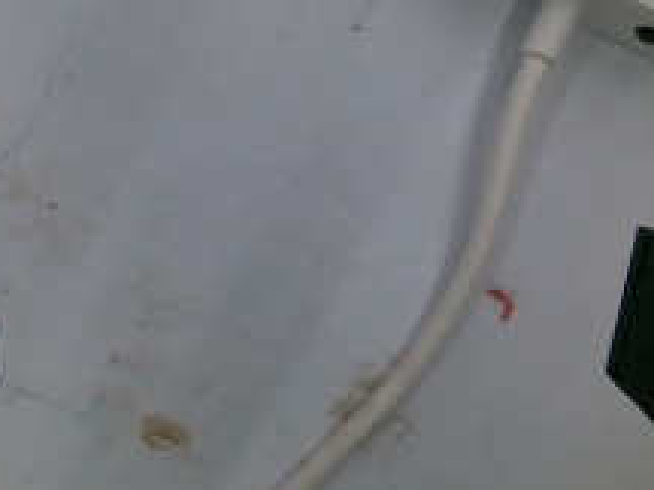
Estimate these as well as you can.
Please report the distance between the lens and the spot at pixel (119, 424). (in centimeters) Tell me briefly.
The z-distance from the camera to the spot at pixel (119, 424) is 20.0 cm.
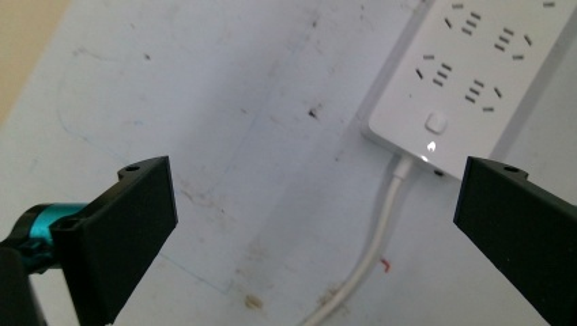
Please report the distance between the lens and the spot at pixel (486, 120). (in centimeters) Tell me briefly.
The z-distance from the camera to the spot at pixel (486, 120) is 20.5 cm.
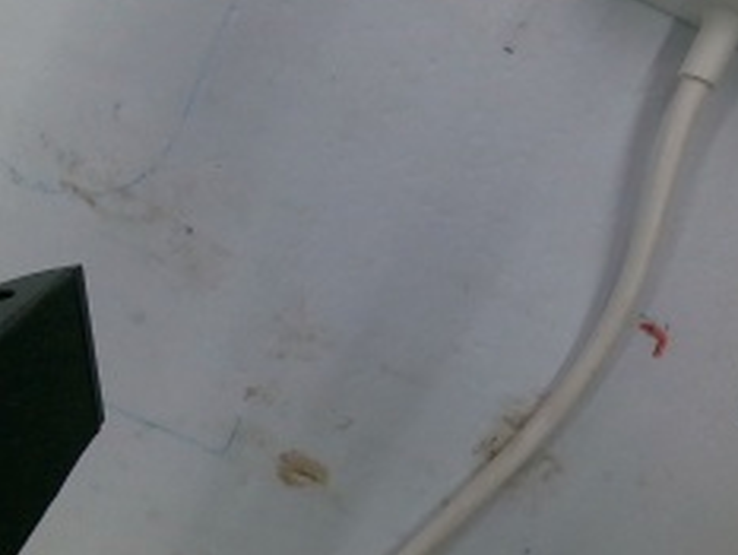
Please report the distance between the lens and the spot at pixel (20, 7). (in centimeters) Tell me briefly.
The z-distance from the camera to the spot at pixel (20, 7) is 19.3 cm.
